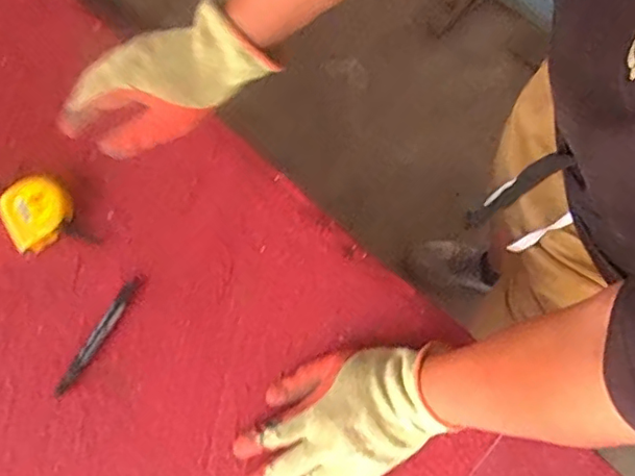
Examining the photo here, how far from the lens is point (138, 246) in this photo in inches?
25.47

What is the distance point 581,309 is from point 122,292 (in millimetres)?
453

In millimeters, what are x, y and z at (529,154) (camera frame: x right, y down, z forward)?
(261, -103, 721)

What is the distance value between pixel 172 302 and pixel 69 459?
177 mm

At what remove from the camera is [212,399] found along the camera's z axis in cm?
60.1

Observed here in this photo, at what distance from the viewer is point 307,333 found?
61.7 centimetres

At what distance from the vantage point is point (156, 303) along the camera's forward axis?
0.63 metres

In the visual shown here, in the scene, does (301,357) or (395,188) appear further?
(395,188)

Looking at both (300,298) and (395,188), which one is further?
(395,188)

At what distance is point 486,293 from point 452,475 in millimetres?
778

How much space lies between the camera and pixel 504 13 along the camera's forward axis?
1.70m

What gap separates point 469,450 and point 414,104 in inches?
49.52

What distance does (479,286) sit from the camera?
1.32 meters

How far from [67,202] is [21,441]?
24.3cm

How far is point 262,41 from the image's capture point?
21.00 inches

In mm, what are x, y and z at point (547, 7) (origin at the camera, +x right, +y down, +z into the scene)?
(663, -663, 1667)

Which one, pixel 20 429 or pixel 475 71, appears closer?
pixel 20 429

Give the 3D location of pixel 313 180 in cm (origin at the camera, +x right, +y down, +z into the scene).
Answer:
(-1.1, -15.6, 160.7)

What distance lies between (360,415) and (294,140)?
44.89 inches

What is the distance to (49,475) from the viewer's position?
58.9 cm

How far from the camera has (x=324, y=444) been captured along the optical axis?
555 mm
